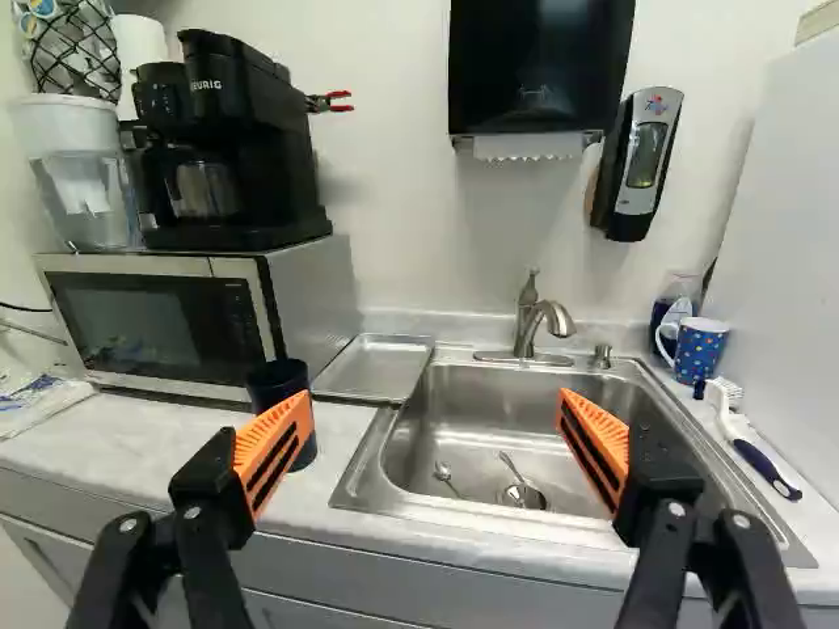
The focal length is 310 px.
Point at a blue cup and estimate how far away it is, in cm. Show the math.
Location: (703, 337)
Endpoints: (692, 317), (692, 384)
Size in pixels = 384 − 317 = 67 px
True size ≈ 15.0 cm
Distance from the camera = focal length × true size / size in pixels = 310 × 15.0 / 67 = 69.4 cm
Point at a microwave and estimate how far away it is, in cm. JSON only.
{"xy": [178, 324], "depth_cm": 56.4}
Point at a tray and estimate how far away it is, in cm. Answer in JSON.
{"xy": [376, 370], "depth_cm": 76.4}
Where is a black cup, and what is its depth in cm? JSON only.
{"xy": [290, 370], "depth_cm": 49.9}
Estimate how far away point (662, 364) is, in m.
0.79
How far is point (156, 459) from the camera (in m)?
0.52
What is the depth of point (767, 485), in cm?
45.8
